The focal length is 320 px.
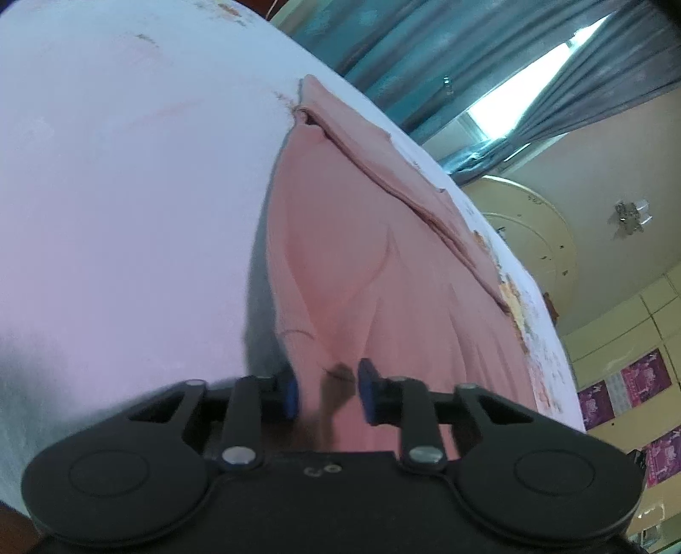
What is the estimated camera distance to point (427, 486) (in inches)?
2.03

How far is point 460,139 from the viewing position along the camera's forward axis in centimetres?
151.1

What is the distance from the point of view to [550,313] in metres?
2.151

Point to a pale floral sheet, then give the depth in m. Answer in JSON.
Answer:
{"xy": [127, 192], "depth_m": 0.127}

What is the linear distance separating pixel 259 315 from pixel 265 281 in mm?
22

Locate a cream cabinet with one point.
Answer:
[619, 351]

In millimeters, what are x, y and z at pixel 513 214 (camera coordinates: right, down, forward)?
(1130, -478, 1712)

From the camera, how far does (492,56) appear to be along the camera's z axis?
1.065 m

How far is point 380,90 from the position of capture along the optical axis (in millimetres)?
1309

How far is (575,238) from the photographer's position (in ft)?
5.790

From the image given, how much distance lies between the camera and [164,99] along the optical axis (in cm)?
17.1

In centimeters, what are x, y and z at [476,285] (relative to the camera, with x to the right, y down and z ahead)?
(22.2, -0.8, 45.6)

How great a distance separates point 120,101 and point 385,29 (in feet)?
4.860

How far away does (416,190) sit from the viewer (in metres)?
0.450

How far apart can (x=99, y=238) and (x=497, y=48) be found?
5.616 ft

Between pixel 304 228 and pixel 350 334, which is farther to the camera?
pixel 304 228

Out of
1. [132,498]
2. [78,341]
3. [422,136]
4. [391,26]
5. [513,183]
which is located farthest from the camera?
[513,183]

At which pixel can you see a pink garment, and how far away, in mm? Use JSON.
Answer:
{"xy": [374, 264], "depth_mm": 246}

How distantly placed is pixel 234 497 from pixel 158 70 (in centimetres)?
27.8

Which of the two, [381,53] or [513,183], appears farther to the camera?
[513,183]
